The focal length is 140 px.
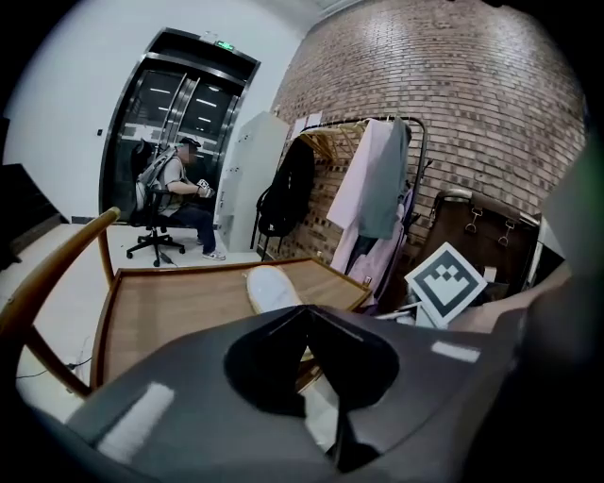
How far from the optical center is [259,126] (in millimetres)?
1369

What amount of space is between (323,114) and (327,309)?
5.834 feet

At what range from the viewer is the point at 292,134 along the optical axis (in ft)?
5.12

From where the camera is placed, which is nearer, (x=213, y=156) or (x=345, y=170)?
(x=345, y=170)

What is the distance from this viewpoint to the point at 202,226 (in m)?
1.37

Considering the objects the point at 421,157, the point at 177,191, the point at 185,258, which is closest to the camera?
the point at 421,157

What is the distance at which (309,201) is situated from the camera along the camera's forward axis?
1.31m

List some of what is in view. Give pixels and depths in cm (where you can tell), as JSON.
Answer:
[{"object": "brick wall", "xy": [472, 85]}, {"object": "clothes rack", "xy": [362, 120]}, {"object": "person", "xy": [179, 188], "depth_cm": 98.5}, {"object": "white cabinet", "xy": [248, 184], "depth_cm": 157.6}, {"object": "black jacket", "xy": [289, 188], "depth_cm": 103.3}, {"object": "pink garment", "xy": [350, 196], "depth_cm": 52.5}]

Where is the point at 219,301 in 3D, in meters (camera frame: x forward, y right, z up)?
(0.253, -0.169, -0.127)

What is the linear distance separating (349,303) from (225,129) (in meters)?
2.98

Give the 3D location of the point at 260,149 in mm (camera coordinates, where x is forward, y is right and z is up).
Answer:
(1491, -493, 1068)

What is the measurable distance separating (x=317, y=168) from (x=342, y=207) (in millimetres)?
864

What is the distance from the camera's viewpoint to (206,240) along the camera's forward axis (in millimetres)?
1441

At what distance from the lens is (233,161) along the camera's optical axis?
71.61 inches

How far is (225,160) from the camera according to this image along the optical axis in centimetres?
202.3

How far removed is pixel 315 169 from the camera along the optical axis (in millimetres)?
1250

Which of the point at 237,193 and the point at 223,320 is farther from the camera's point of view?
the point at 237,193

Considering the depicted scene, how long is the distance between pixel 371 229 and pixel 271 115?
1852mm
